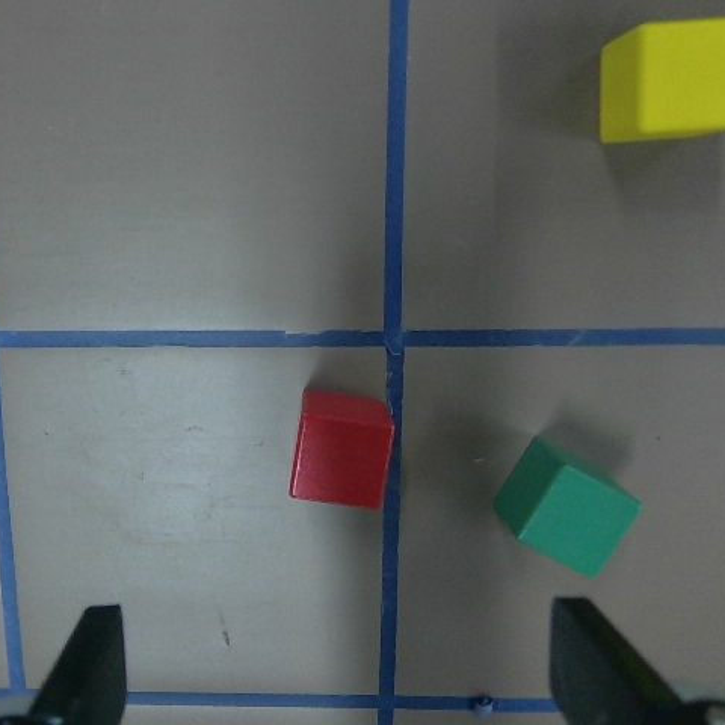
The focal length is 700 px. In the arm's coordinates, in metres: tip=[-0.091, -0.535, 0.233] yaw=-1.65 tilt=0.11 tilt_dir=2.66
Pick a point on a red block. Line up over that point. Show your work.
Red block: at (345, 437)
Spot straight below the gripper: (318, 373)
Gap right in the picture ~ 0.014 m
Gap up in the picture ~ -0.023 m
Picture right, in the arm's axes = (cos(yaw), sin(yaw)) = (cos(-1.65), sin(-1.65)) = (-0.079, -0.997)
Picture up, in the arm's axes = (-sin(yaw), cos(yaw)) = (0.997, -0.079)
Move = gap right * picture right + gap up * picture up = 0.014 * (-0.079, -0.997) + (-0.023) * (0.997, -0.079) = (-0.024, -0.012) m
Goal = tip + move = (-0.091, -0.535) + (-0.024, -0.012) = (-0.115, -0.547) m
Length of the move = sqrt((-0.024)**2 + (-0.012)**2) = 0.027 m
Lined up before moving (within 0.02 m)? 0.027 >= 0.02, so no
